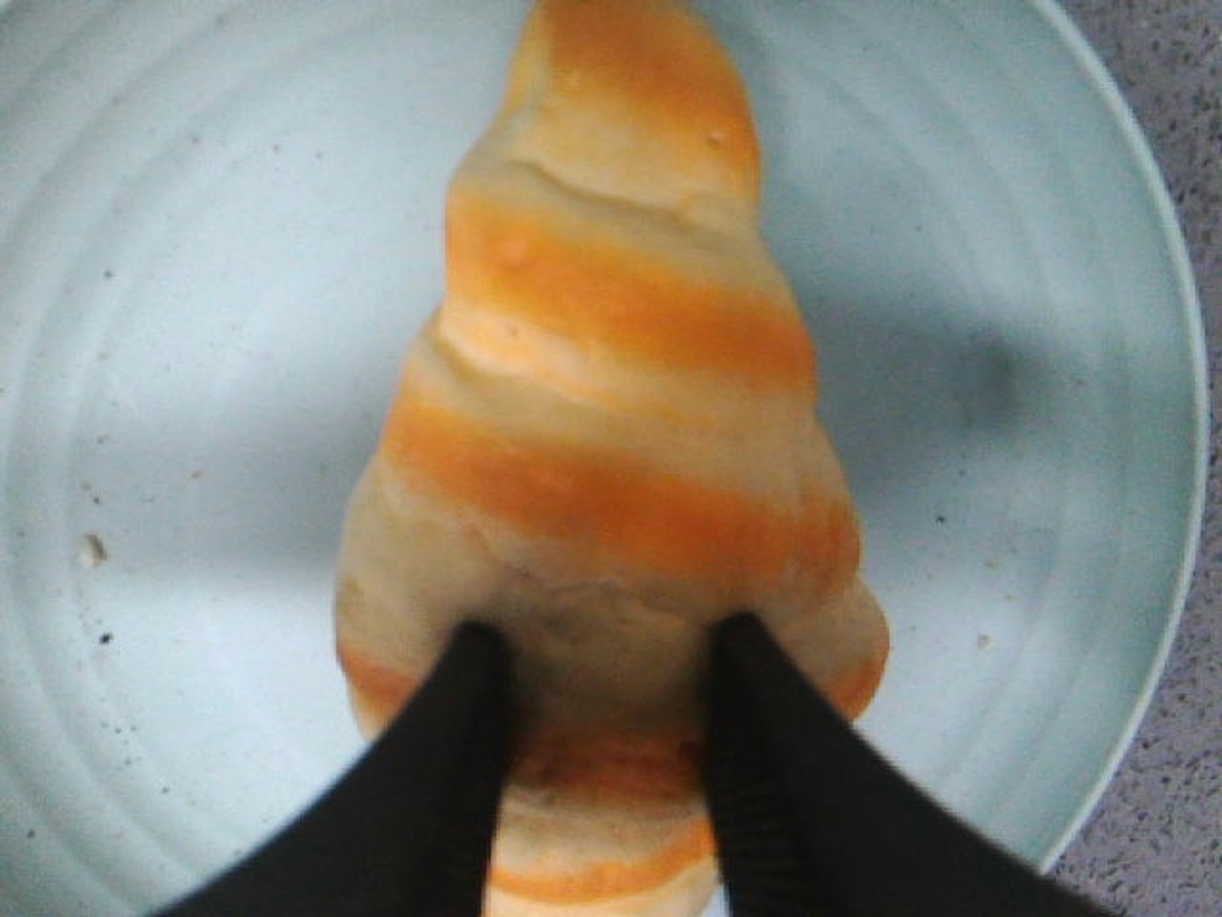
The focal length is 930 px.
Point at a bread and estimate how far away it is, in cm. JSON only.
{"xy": [619, 459], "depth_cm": 10.9}
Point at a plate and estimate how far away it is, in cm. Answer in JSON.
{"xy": [172, 289], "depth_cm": 13.1}
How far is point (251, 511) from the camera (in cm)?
14.2
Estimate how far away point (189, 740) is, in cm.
14.9
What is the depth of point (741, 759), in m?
0.09
